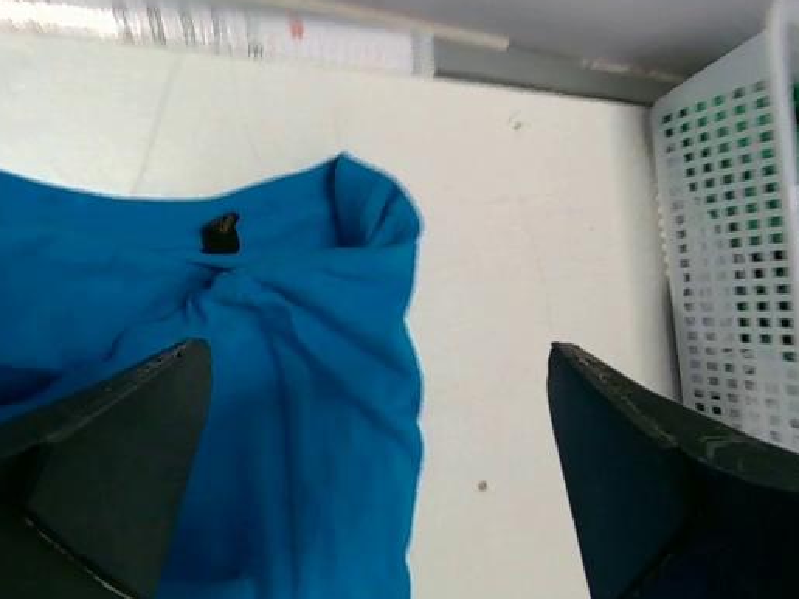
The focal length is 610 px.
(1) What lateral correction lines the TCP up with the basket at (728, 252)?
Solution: I'd say 22.1 centimetres right.
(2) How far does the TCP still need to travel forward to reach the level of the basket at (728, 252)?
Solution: Roughly 18.9 centimetres.
